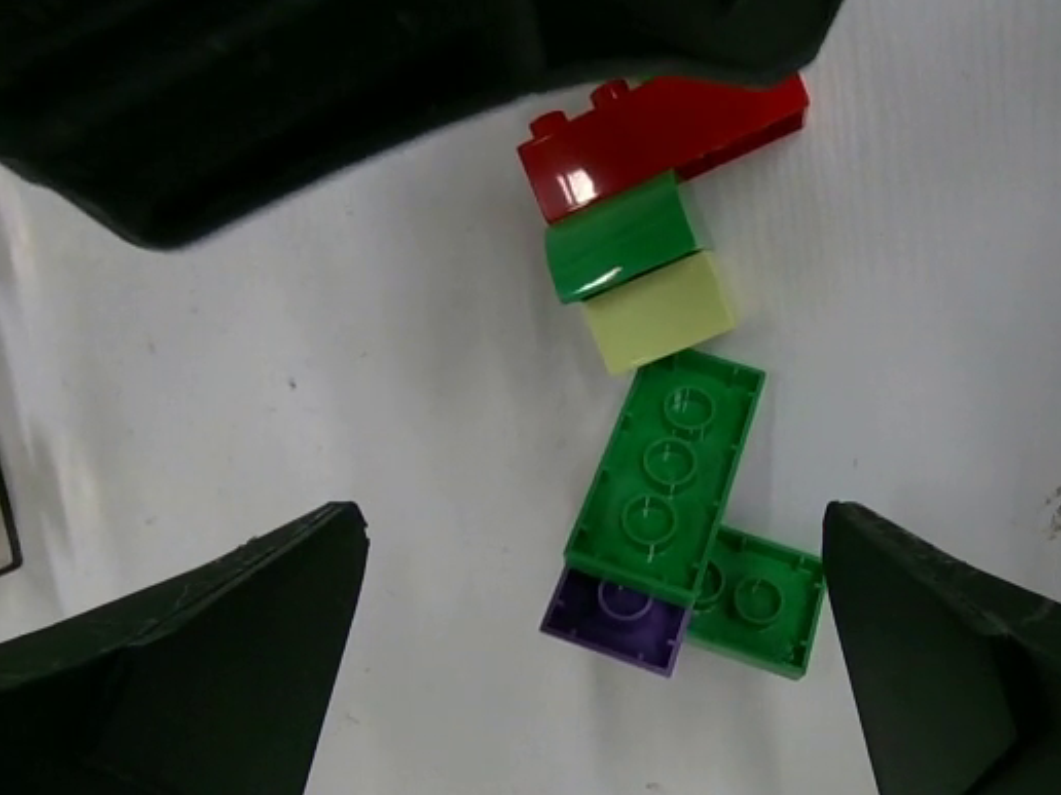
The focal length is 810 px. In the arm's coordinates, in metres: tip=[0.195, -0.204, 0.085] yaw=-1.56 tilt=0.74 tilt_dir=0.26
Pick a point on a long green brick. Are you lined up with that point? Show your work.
Long green brick: pixel (646, 524)
Spot straight below the gripper: (640, 464)
Error right in the image ≈ 0.002 m
Error up in the image ≈ -0.013 m
Image right, in the arm's axes = (cos(yaw), sin(yaw)) = (cos(-1.56), sin(-1.56)) = (0.011, -1.000)
Image up, in the arm's axes = (-sin(yaw), cos(yaw)) = (1.000, 0.011)
Move = error right × image right + error up × image up = 0.002 × (0.011, -1.000) + (-0.013) × (1.000, 0.011) = (-0.013, -0.002) m
Target = tip + move = (0.195, -0.204) + (-0.013, -0.002) = (0.182, -0.206) m
Distance to move = √((-0.013)² + (-0.002)²) = 0.013 m
Lined up (within 0.02 m)? 0.013 < 0.02, so yes
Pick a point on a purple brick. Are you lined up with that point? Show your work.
Purple brick: pixel (615, 621)
Spot straight below the gripper: (640, 464)
Error right in the image ≈ -0.004 m
Error up in the image ≈ -0.036 m
Image right, in the arm's axes = (cos(yaw), sin(yaw)) = (cos(-1.56), sin(-1.56)) = (0.011, -1.000)
Image up, in the arm's axes = (-sin(yaw), cos(yaw)) = (1.000, 0.011)
Move = error right × image right + error up × image up = -0.004 × (0.011, -1.000) + (-0.036) × (1.000, 0.011) = (-0.036, 0.004) m
Target = tip + move = (0.195, -0.204) + (-0.036, 0.004) = (0.159, -0.200) m
Distance to move = √((-0.036)² + 0.004²) = 0.036 m
Lined up (within 0.02 m)? 0.036 ≥ 0.02, so no
